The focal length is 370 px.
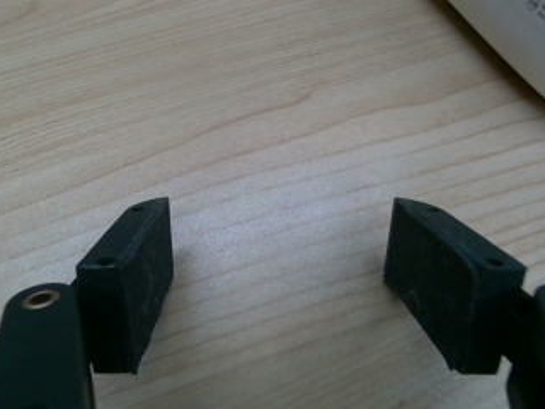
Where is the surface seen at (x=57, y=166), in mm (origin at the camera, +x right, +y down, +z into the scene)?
(-72, -13, 118)

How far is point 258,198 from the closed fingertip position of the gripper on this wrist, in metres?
0.012

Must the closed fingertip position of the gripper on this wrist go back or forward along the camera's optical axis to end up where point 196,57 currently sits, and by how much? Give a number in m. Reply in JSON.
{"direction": "forward", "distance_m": 0.033}

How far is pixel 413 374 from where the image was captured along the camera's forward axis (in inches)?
3.77

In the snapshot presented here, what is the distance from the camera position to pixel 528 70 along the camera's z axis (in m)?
0.134

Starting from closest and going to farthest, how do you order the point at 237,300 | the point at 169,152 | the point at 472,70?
the point at 237,300 < the point at 169,152 < the point at 472,70

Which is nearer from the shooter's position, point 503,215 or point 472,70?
point 503,215

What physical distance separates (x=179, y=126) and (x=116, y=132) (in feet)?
0.073

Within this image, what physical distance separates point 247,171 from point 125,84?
0.202 feet

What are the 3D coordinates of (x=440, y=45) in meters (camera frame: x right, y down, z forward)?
(0.069, -0.066, 0.158)

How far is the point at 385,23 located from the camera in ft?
0.535

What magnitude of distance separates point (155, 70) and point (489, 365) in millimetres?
139

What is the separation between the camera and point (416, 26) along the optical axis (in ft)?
0.533

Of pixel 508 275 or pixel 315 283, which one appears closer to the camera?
pixel 508 275

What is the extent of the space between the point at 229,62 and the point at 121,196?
7.0 centimetres

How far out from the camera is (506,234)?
11.7 centimetres

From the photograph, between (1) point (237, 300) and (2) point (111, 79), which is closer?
(1) point (237, 300)

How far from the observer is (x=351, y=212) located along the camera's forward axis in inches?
4.61

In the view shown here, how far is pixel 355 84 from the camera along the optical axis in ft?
0.472

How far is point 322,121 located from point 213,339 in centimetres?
8.2

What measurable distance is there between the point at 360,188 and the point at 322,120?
0.098 feet

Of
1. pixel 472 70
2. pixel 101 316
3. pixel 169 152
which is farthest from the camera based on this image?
pixel 472 70

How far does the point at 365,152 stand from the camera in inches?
5.06

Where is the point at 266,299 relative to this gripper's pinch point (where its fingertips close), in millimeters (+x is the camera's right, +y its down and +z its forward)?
(-2, 18, -12)

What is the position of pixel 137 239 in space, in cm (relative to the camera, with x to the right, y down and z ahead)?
(-2.6, 0.7, 6.9)

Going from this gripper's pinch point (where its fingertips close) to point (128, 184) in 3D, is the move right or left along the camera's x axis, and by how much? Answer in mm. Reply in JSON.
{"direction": "left", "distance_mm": 47}

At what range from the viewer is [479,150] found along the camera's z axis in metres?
0.132
